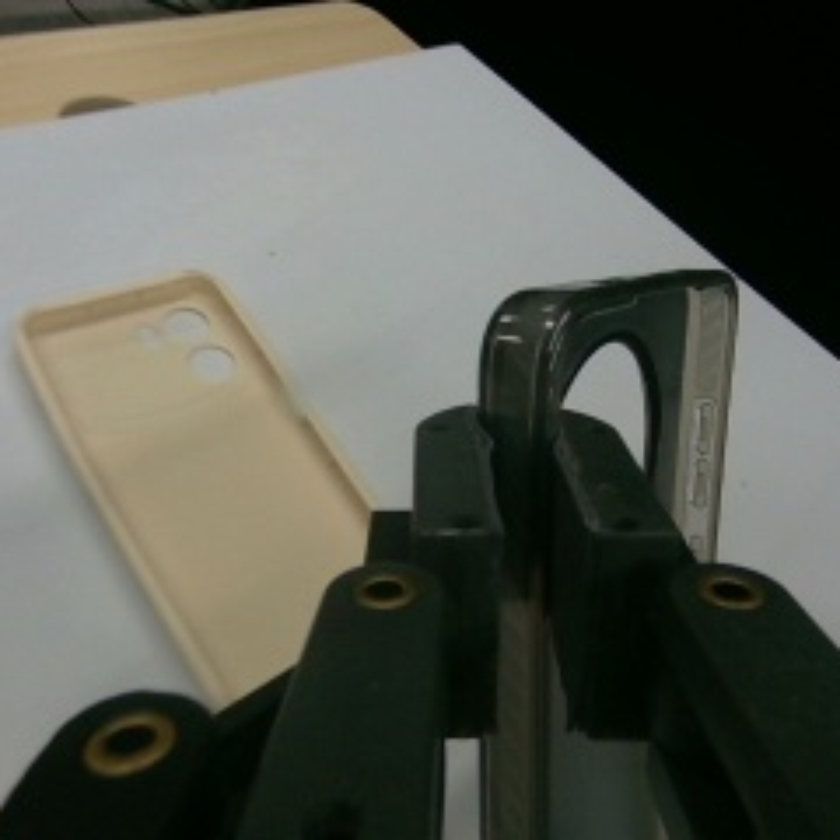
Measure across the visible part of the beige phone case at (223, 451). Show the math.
Physical size ≈ 8.2 cm
Opposite edges: (105, 522), (298, 408)
Size in pixels = √((298 − 105)² + (522 − 408)²) = 224 px
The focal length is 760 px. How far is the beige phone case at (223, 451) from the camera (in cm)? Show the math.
Depth = focal length × physical size / size in pixels = 760 × 8.2 / 224 = 27.8 cm
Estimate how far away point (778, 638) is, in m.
0.065
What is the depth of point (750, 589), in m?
0.072
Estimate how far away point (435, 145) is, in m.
0.439
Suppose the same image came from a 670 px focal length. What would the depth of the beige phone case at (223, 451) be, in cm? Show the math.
Depth = focal length × physical size / size in pixels = 670 × 8.2 / 224 = 24.5 cm
